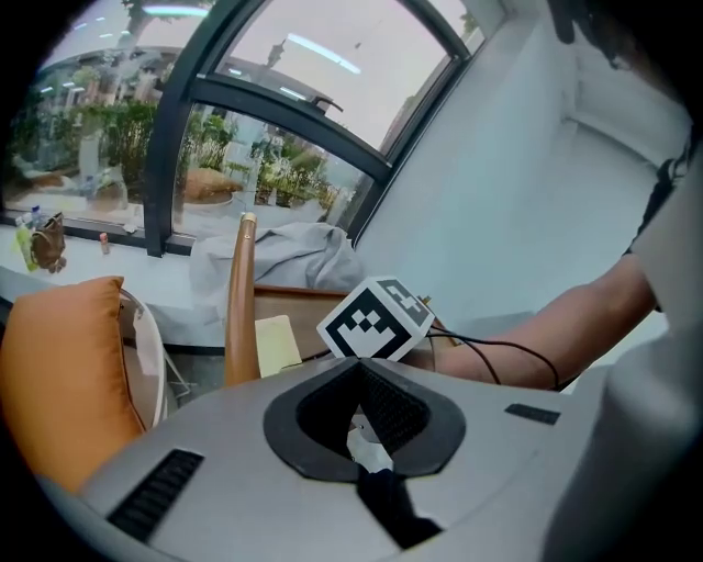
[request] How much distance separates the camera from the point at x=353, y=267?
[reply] 0.663 meters
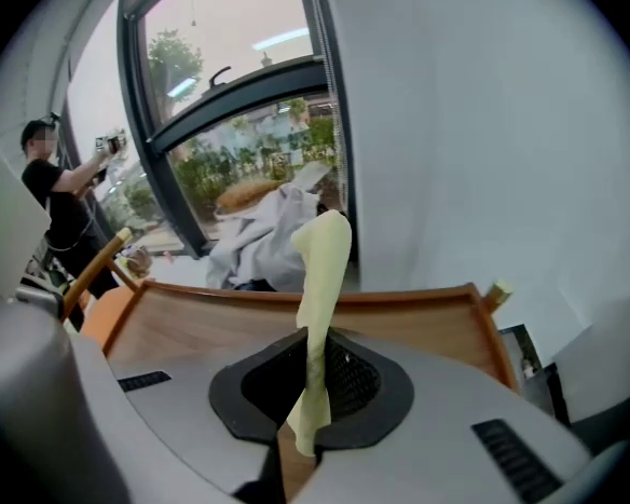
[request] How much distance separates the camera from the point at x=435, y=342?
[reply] 0.134 meters
